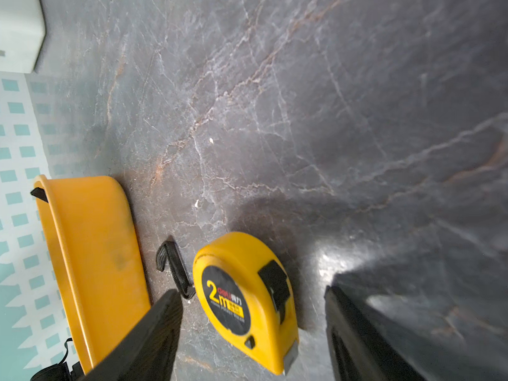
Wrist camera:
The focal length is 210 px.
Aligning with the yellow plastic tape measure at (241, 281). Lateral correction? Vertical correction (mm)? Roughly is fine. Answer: left: 5 millimeters, then up: 9 millimeters
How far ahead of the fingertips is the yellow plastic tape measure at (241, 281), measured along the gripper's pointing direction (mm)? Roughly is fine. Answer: 5 millimeters
